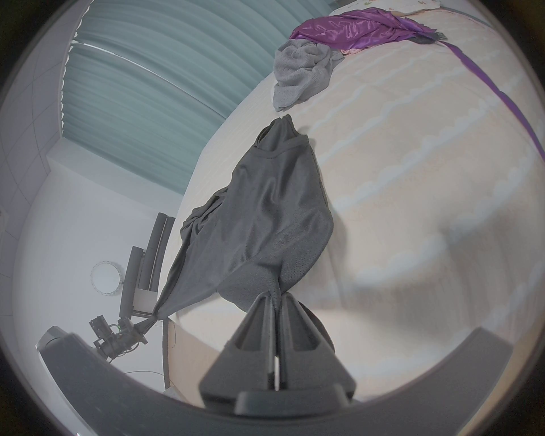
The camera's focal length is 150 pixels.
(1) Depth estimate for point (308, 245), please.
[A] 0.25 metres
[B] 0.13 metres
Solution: [B] 0.13 metres
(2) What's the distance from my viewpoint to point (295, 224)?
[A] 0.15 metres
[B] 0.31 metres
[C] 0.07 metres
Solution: [A] 0.15 metres
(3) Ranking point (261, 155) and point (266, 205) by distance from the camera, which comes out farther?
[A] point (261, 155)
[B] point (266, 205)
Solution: [A] point (261, 155)
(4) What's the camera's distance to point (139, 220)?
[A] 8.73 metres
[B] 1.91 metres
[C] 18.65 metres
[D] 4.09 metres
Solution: [B] 1.91 metres
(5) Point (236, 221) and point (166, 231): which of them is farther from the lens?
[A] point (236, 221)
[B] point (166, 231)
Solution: [B] point (166, 231)
